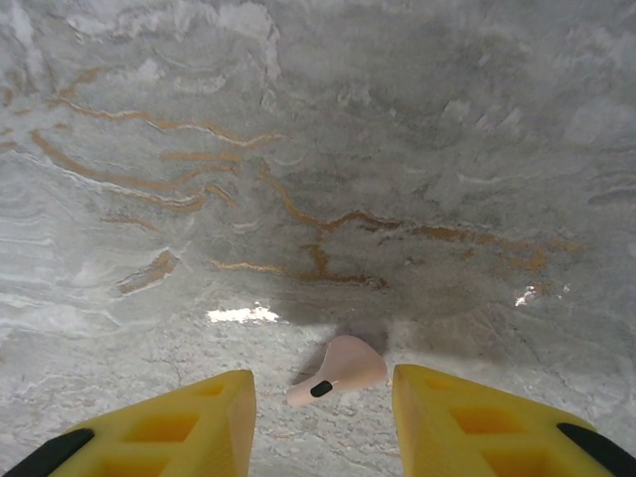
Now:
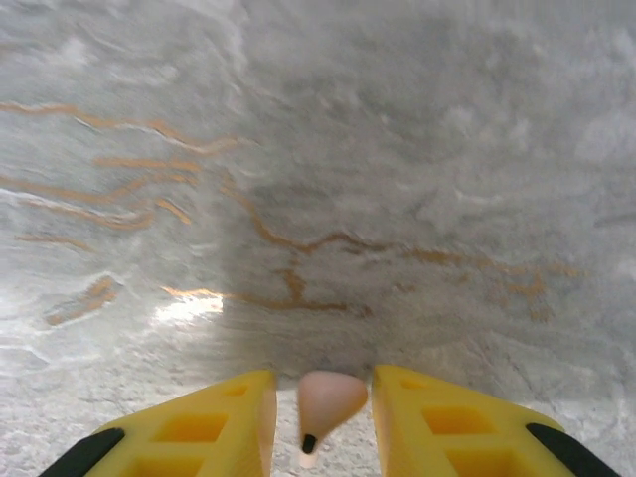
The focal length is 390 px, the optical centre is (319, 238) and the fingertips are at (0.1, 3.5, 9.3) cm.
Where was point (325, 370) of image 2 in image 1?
[346, 338]
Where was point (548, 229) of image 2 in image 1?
[544, 207]
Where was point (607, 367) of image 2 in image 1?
[613, 341]
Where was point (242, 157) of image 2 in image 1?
[276, 149]
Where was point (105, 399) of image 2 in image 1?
[163, 360]
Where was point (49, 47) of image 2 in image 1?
[130, 67]
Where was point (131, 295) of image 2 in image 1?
[186, 268]
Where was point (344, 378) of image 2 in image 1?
[363, 347]
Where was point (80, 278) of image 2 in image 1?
[147, 253]
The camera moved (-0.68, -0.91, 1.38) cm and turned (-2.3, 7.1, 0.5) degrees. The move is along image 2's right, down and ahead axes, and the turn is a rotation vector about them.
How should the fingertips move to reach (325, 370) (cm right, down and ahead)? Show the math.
In image 1: (346, 338)
Lens distortion: small
Without the rotation = (346, 338) rotated by (2.3, -7.1, -0.5) degrees = (298, 321)
Parallax in y = 321 - 370 = -49 px
Pixels from centre = 321 - 238 = 83 px
Depth = (focal length · move down - pixels from centre · move ahead) / parallax = (390 · (-0.91) - 83 · 1.38) / (-49) = (-354.9 - 114.54) / (-49) = -469.44 / (-49) = 9.6 cm
Right of the camera = (x - centre x) · depth / focal length = (325 - 319) · 9.6 / 390 = 0.1 cm
Down from the camera = (y - centre y) · depth / focal length = (370 - 238) · 9.6 / 390 = 3.2 cm
From the fingertips = (right, down, depth) - fingertips = (0.1, 3.2, 9.6) - (0.1, 3.5, 9.3) = (0.0, -0.3, 0.3) cm
Between the fingers? yes
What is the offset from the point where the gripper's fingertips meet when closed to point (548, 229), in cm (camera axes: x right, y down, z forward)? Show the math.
In image 1: (544, 207)
Lens distortion: small
Without the rotation = (544, 207) rotated by (2.3, -7.1, -0.5) degrees = (484, 192)
Parallax in x = 484 - 548 = -64 px
Pixels from centre = 484 - 319 = 165 px
Depth = (focal length · move right - pixels from centre · move ahead) / parallax = (390 · (-0.68) - 165 · 1.38) / (-64) = (-265.2 - 227.7) / (-64) = -492.9 / (-64) = 7.7 cm
Right of the camera = (x - centre x) · depth / focal length = (548 - 319) · 7.7 / 390 = 4.5 cm
Down from the camera = (y - centre y) · depth / focal length = (229 - 238) · 7.7 / 390 = -0.2 cm
From the fingertips = (right, down, depth) - fingertips = (4.5, -0.2, 7.7) - (0.1, 3.5, 9.3) = (4.4, -3.7, -1.6) cm
Between the fingers? no
